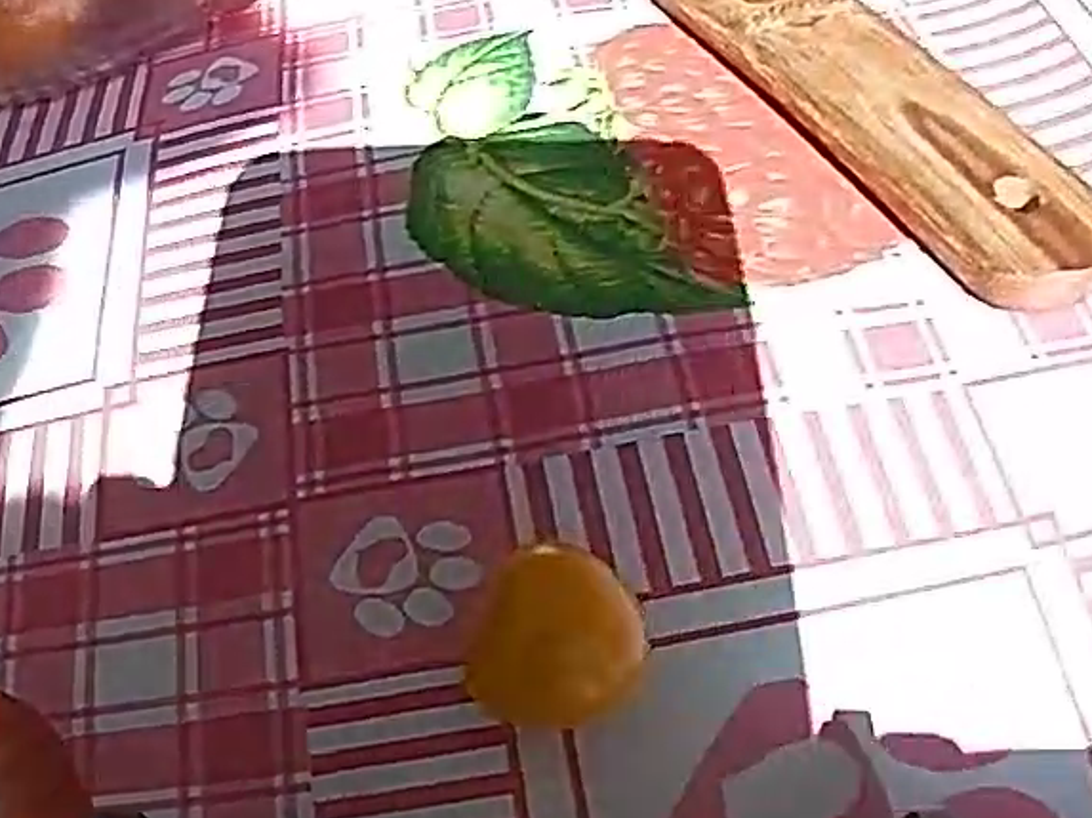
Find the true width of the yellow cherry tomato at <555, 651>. 1.9 centimeters
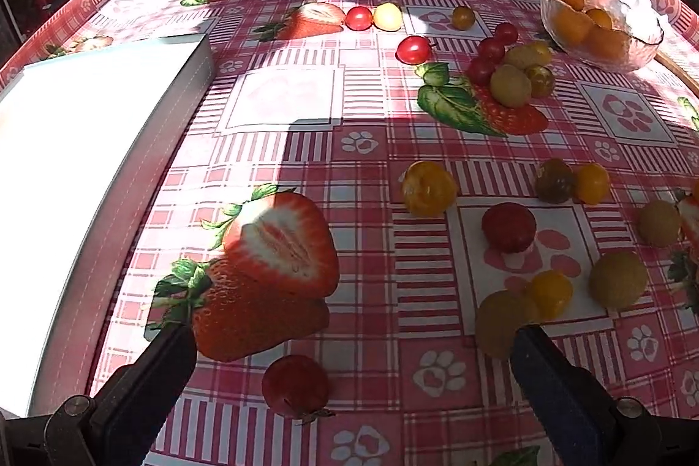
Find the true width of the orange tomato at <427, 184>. 2.4 centimeters
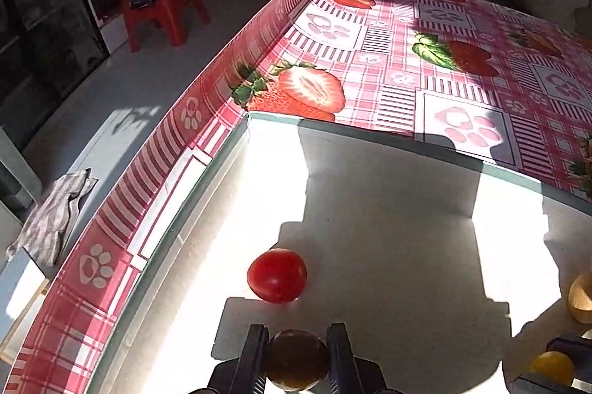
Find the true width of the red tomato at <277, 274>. 2.2 centimeters
